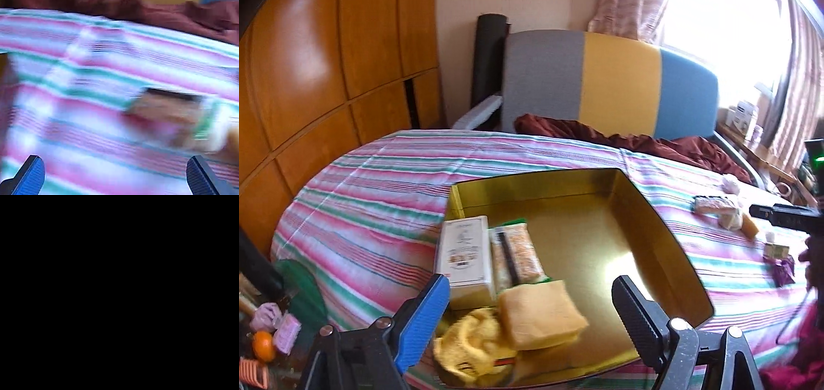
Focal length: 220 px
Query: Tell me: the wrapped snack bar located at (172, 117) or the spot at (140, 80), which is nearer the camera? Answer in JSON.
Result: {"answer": "wrapped snack bar located at (172, 117)"}
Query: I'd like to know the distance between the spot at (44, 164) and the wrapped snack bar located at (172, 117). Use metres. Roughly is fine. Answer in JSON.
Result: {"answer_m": 0.16}
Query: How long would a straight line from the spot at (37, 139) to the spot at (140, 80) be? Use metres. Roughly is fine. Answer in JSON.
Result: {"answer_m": 0.17}
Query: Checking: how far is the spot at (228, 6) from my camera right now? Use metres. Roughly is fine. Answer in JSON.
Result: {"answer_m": 0.50}
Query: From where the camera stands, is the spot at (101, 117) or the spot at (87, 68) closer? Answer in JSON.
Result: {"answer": "spot at (101, 117)"}
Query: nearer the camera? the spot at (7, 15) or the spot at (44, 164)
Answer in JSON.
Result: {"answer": "spot at (44, 164)"}
